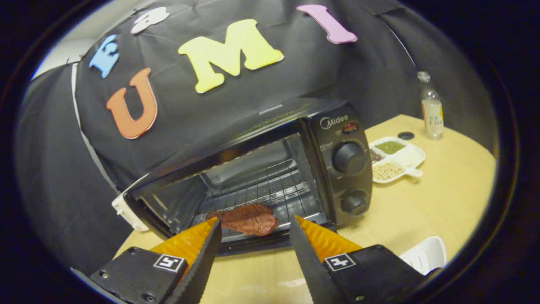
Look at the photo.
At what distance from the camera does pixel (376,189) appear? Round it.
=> 0.25 meters
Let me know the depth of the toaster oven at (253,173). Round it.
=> 0.40 meters
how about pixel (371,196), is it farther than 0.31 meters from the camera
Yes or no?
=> No
